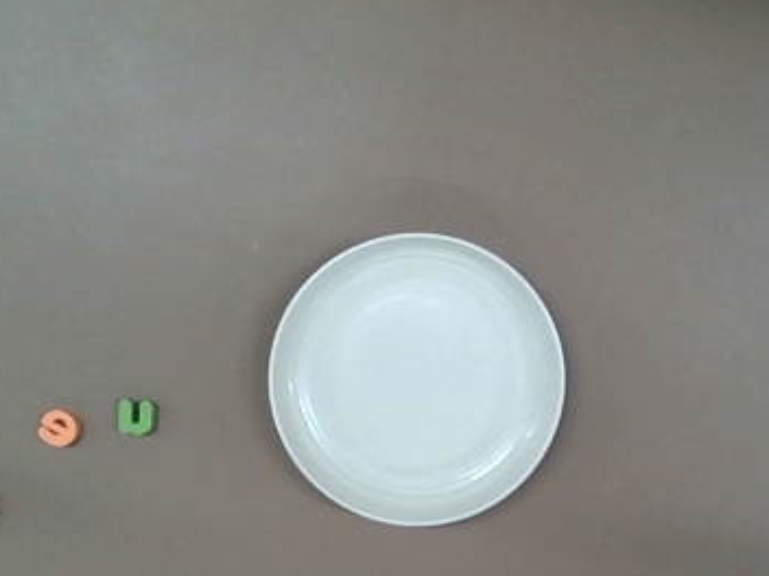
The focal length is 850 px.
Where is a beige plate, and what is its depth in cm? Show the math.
Location: (418, 380)
Edges: (267, 380), (566, 380)
Size in pixels = 566 − 267 = 299 px
Actual size ≈ 20.2 cm
Depth = focal length × actual size / size in pixels = 850 × 20.2 / 299 = 57.4 cm
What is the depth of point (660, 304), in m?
0.589
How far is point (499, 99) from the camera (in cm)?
57.0
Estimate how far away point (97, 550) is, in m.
0.606
